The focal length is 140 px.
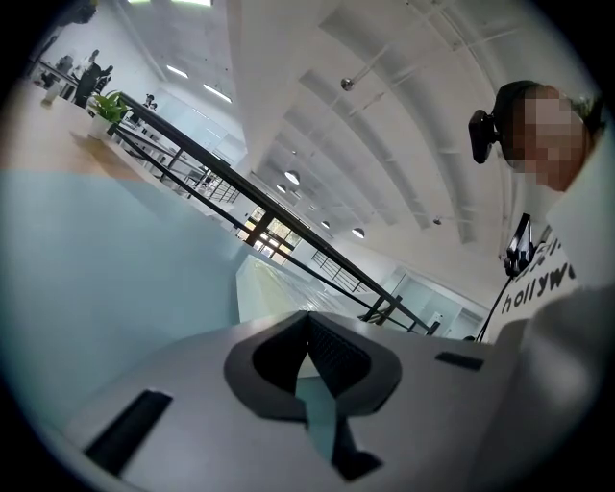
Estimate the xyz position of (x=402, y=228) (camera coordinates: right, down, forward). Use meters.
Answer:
(3.111, -0.516, 4.351)

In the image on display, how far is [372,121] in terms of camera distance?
7.150ft

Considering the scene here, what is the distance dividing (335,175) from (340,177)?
0.162 metres

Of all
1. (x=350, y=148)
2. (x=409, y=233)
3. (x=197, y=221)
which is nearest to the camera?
(x=197, y=221)

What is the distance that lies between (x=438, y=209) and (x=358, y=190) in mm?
2226

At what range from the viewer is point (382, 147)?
2.558 m

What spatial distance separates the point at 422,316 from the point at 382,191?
13.285 feet

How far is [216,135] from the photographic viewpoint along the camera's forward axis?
3.393 m

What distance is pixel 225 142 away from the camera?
365.3 centimetres

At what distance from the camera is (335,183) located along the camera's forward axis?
434.0 cm

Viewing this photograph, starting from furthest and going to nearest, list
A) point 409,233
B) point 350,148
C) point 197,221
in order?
1. point 409,233
2. point 350,148
3. point 197,221

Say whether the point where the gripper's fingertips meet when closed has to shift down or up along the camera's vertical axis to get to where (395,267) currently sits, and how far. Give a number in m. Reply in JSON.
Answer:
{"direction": "down", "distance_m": 0.738}

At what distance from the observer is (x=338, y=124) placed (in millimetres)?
2648

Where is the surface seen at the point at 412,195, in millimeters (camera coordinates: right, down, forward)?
(2617, -1214, 3113)

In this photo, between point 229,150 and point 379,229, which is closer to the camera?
point 229,150

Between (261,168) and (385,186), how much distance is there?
4.722 metres

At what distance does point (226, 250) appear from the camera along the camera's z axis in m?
0.498

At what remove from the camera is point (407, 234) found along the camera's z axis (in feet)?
13.466

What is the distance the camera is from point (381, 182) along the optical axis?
3351mm

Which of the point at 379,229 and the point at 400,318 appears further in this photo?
the point at 379,229

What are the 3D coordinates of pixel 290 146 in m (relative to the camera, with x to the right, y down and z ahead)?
(-0.544, -2.966, 3.941)

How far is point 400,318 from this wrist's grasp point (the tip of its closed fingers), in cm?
516.3

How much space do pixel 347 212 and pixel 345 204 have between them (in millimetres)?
429

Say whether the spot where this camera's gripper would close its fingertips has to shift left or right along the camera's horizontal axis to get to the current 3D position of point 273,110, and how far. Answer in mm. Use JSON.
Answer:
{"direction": "left", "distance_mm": 832}

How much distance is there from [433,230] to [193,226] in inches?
193.13

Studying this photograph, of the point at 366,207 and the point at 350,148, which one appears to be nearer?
the point at 350,148

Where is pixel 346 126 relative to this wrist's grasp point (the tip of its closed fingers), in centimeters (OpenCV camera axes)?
(80.8, -259.1, 248.2)
